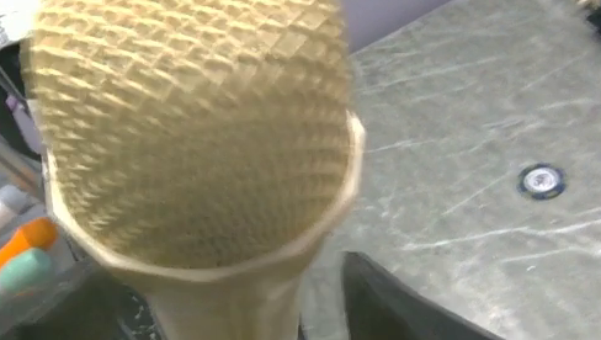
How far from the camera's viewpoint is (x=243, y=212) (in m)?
0.08

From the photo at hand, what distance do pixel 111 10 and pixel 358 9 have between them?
708 millimetres

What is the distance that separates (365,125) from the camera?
64.9 centimetres

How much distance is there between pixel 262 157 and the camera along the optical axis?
75 millimetres

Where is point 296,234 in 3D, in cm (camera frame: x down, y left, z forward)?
(1.0, 0.1, 8.5)

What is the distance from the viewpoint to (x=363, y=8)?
29.24 inches

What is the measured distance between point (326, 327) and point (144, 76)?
1.523 ft

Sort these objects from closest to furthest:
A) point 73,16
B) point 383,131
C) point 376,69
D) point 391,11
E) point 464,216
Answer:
point 73,16, point 464,216, point 383,131, point 376,69, point 391,11

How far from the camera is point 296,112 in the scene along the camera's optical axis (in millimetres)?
76

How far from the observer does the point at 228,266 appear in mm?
83

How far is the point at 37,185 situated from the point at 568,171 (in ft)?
2.18

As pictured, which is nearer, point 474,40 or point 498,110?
point 498,110

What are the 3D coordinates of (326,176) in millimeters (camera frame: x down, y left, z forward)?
(1, -4, 85)

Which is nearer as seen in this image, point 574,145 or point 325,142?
point 325,142

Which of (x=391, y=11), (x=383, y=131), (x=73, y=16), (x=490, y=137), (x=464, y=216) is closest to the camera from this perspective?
(x=73, y=16)

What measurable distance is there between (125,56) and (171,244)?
2.8 centimetres

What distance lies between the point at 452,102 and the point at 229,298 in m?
0.56

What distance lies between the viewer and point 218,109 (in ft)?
0.23

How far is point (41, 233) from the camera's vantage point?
697 millimetres

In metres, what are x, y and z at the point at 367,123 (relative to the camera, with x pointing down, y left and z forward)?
(-0.054, -0.078, 0.648)

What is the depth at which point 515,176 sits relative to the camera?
531 mm

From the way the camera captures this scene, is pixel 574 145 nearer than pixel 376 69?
Yes
